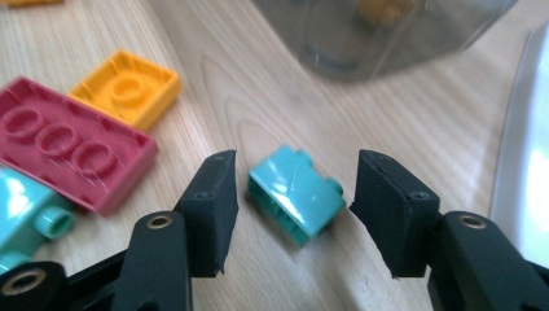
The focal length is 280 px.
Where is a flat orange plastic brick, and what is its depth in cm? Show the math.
Pixel: (126, 88)
Opposite edges: (95, 71), (168, 107)
Size in pixels = sqrt((168 - 95)^2 + (107 - 71)^2) = 81 px
Physical size: about 3.3 cm
Depth = focal length * physical size / size in pixels = 280 * 3.3 / 81 = 11.4 cm
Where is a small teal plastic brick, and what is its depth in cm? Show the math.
Pixel: (297, 193)
Opposite edges: (264, 160), (327, 223)
Size in pixels = sqrt((327 - 264)^2 + (223 - 160)^2) = 89 px
Physical size: about 2.8 cm
Depth = focal length * physical size / size in pixels = 280 * 2.8 / 89 = 8.8 cm
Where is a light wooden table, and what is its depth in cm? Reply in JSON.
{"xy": [414, 103], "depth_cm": 14.9}
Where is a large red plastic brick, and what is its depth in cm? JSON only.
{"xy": [71, 156], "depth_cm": 10.3}
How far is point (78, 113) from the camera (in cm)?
11.1
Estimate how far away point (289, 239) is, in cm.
10.5
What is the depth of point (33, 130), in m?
0.103
